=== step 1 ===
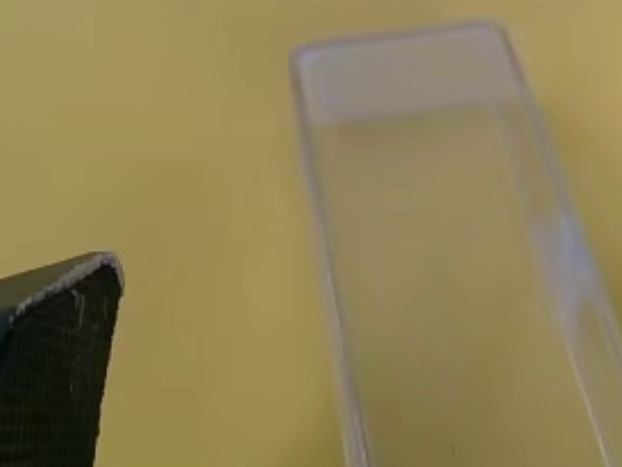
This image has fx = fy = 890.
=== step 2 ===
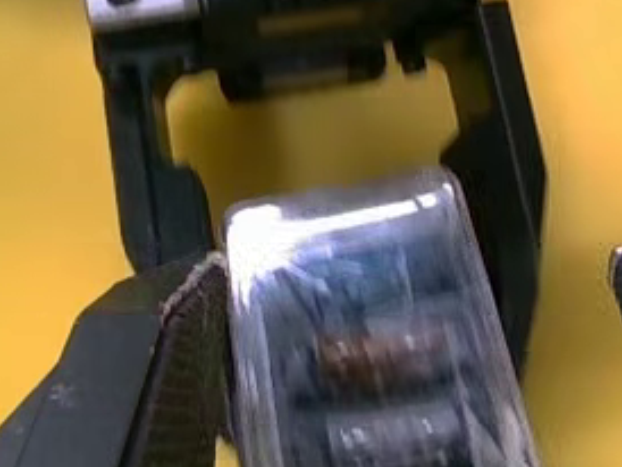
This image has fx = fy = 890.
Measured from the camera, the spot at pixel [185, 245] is 15.7 centimetres away.
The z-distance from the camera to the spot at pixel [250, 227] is 14.5 centimetres.
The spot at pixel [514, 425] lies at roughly 12.9 centimetres from the camera.
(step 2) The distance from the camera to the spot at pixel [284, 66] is 18.2 centimetres.
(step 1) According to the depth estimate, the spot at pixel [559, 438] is 12.8 centimetres from the camera.
